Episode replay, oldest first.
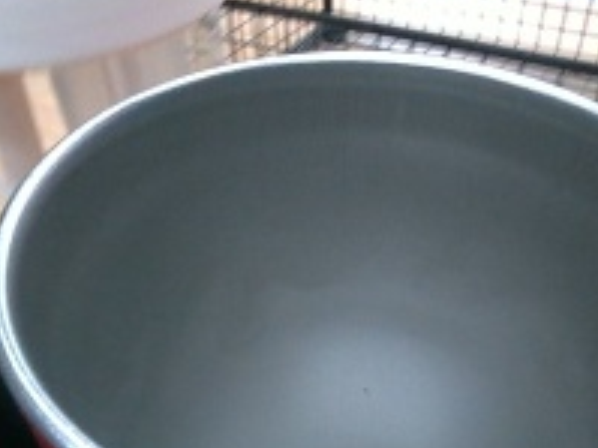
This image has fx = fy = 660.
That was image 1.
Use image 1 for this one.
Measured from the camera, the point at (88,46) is one hundred twenty-one millimetres away.
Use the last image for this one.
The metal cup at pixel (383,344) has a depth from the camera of one hundred twenty-eight millimetres.
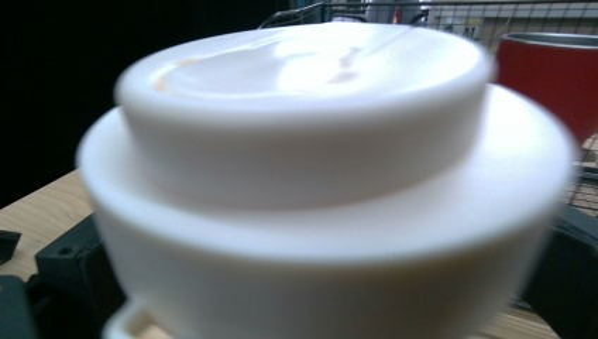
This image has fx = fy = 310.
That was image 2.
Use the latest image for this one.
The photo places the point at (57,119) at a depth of nine hundred eighty-two millimetres.
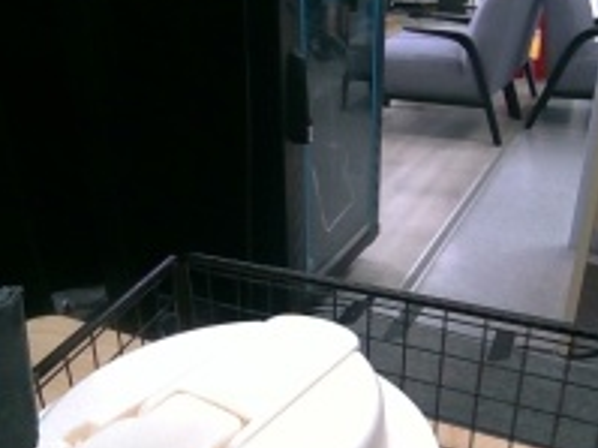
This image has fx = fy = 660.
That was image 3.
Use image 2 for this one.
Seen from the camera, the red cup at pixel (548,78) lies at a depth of two hundred nine millimetres.
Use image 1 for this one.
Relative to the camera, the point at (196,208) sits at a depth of one hundred three millimetres.
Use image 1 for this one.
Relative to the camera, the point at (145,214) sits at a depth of ninety-six millimetres.
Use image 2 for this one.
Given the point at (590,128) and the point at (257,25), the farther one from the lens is the point at (257,25).
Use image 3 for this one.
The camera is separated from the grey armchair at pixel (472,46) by three thousand seventy-nine millimetres.
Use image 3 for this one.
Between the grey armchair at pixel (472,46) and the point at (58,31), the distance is two thousand two hundred forty millimetres.
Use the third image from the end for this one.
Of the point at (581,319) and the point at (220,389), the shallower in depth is the point at (581,319).
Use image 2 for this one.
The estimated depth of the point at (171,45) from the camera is one thousand three hundred ten millimetres.
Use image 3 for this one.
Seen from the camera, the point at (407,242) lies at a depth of two thousand eighty-one millimetres.
